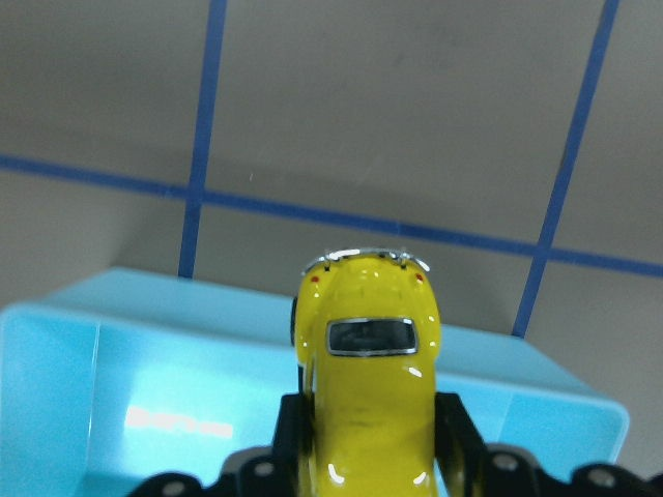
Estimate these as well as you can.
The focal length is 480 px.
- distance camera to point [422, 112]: 12.2 in
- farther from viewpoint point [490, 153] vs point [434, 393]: point [490, 153]
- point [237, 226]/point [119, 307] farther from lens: point [237, 226]
